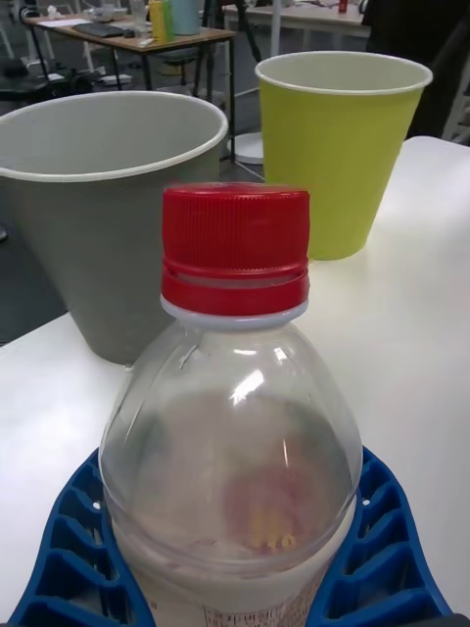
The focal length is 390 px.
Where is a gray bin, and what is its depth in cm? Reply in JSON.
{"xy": [88, 190], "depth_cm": 25.8}
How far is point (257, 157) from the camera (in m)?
2.416
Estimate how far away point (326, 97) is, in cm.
39.9
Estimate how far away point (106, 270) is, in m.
0.318
